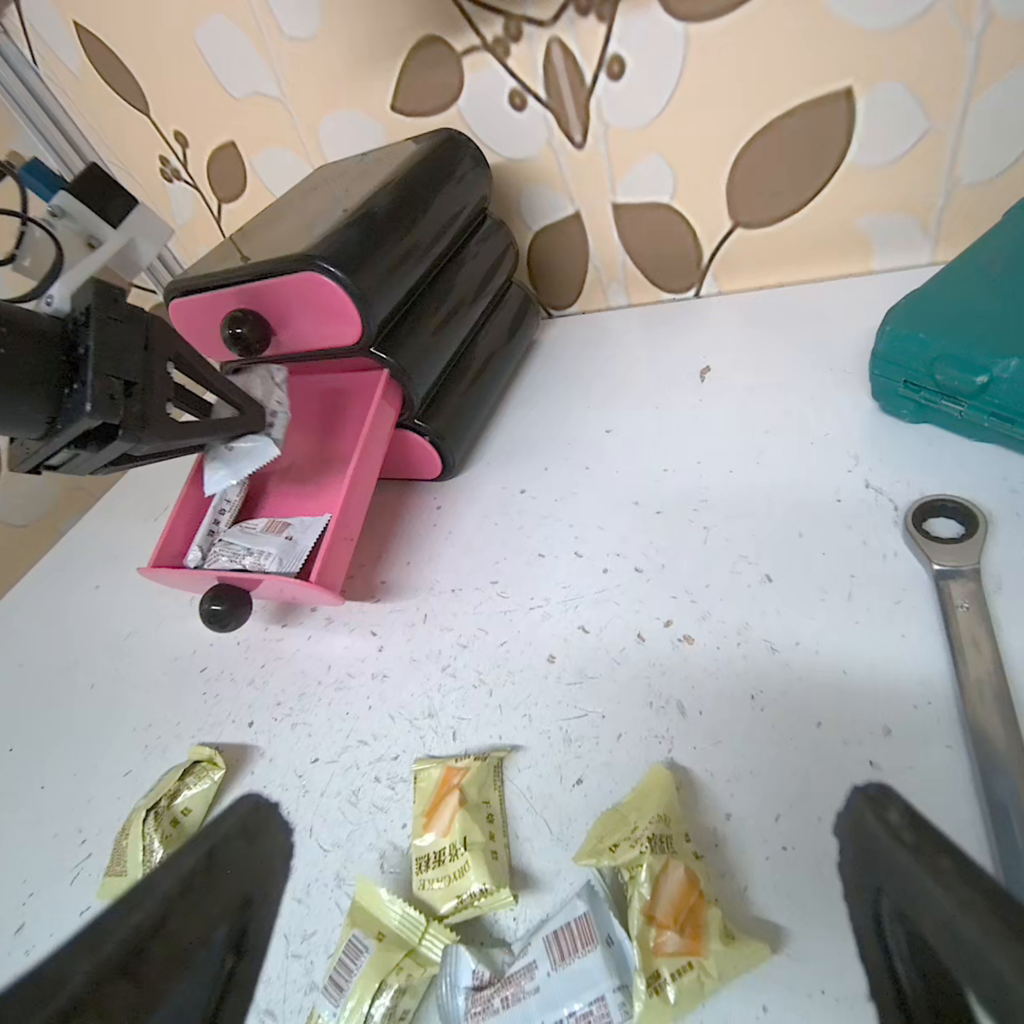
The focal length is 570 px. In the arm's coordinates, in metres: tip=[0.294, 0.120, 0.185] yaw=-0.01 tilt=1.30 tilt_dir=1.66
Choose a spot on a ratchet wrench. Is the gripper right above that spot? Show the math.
Ratchet wrench: at (979, 676)
Where the gripper would land: (702, 1004)
Gap right in the image ≈ 0.137 m
Gap up in the image ≈ 0.100 m
Image right, in the arm's axes = (cos(yaw), sin(yaw)) = (cos(-0.01), sin(-0.01)) = (1.000, -0.010)
Image up, in the arm's axes = (-sin(yaw), cos(yaw)) = (0.010, 1.000)
Move = gap right × image right + gap up × image up = 0.137 × (1.000, -0.010) + 0.100 × (0.010, 1.000) = (0.138, 0.099) m
Target = tip + move = (0.294, 0.120) + (0.138, 0.099) = (0.432, 0.219) m
Distance to move = √(0.138² + 0.099²) = 0.170 m
Lined up (within 0.02 m)? 0.170 ≥ 0.02, so no
